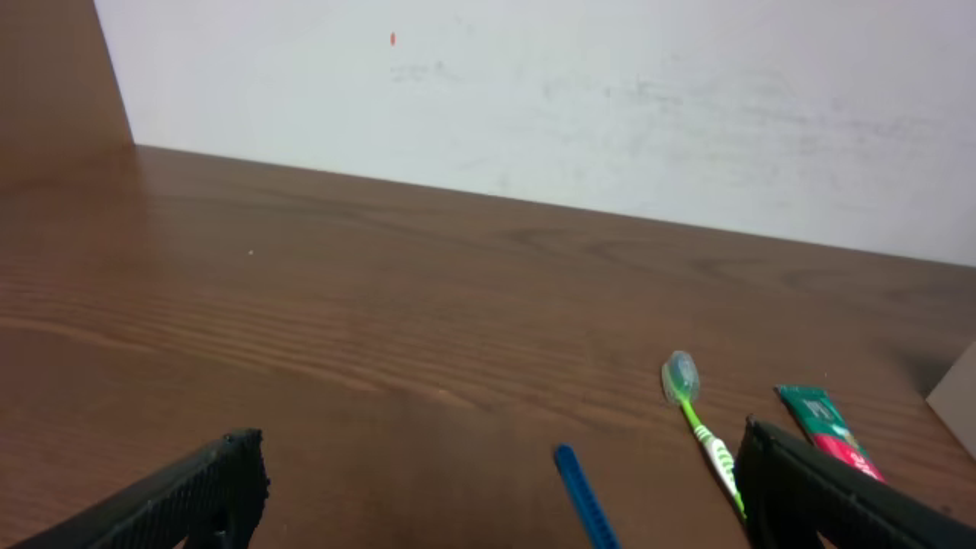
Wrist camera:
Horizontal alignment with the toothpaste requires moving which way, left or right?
right
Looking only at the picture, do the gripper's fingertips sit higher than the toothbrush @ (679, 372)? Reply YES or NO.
NO
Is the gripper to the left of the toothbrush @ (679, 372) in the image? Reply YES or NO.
YES
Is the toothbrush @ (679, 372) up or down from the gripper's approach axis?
down
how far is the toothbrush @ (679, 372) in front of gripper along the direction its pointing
20.7 cm
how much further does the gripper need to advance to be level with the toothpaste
19.7 cm
